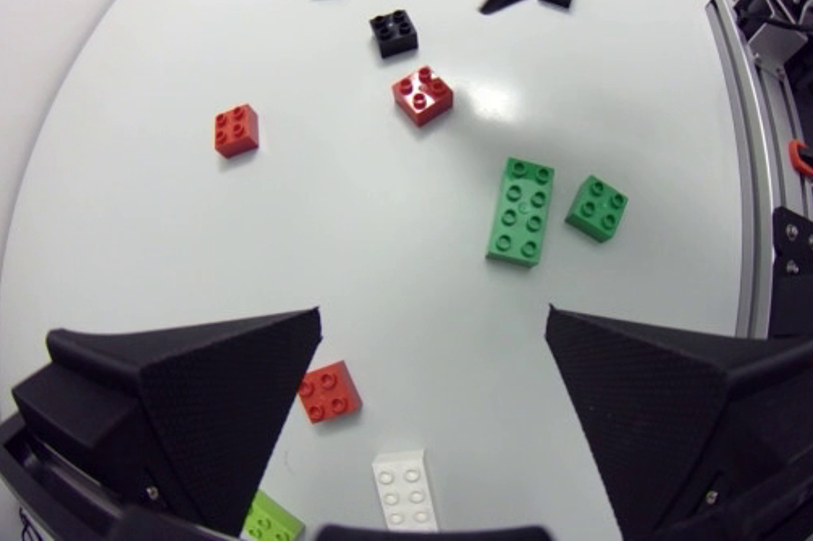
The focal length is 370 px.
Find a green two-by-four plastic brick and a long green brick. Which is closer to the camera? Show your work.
Green two-by-four plastic brick: pixel (524, 194), depth ~ 22.1 cm
Long green brick: pixel (273, 519), depth ~ 17.2 cm
Comparison: 17.2 < 22.1
Closer: long green brick
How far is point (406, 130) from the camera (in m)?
0.256
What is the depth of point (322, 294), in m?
0.229
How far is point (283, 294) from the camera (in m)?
0.230
